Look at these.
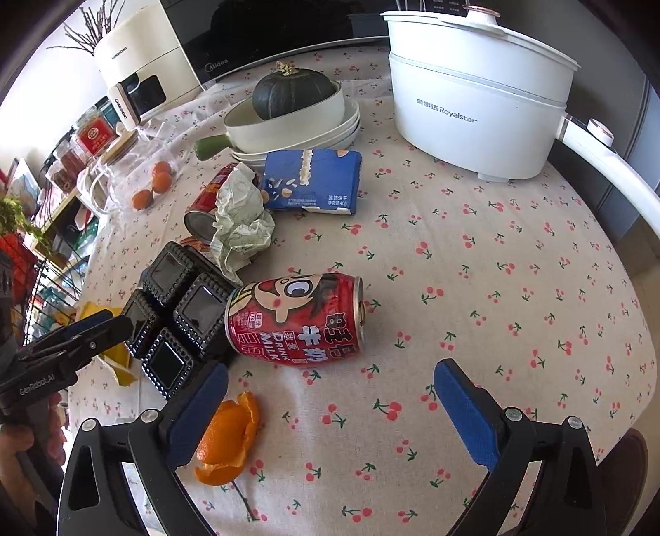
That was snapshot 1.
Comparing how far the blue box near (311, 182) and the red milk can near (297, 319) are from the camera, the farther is the blue box.
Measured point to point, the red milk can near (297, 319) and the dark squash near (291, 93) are 24 centimetres apart.
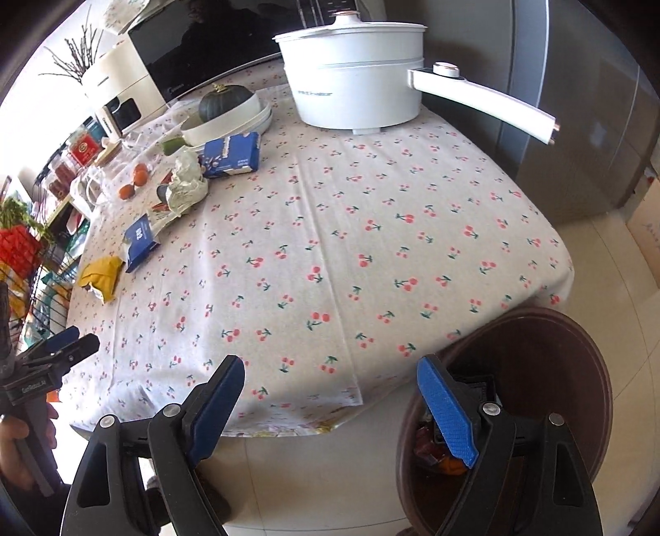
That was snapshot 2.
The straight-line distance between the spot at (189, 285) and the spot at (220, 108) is 30 centimetres.
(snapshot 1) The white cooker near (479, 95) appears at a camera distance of 14 centimetres.
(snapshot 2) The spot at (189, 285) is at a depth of 25 centimetres.
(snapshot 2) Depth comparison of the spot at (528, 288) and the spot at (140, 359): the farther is the spot at (140, 359).
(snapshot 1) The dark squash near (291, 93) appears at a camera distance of 21 centimetres.
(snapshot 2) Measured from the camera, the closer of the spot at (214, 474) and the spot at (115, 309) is the spot at (115, 309).
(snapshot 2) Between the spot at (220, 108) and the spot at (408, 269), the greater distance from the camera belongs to the spot at (220, 108).
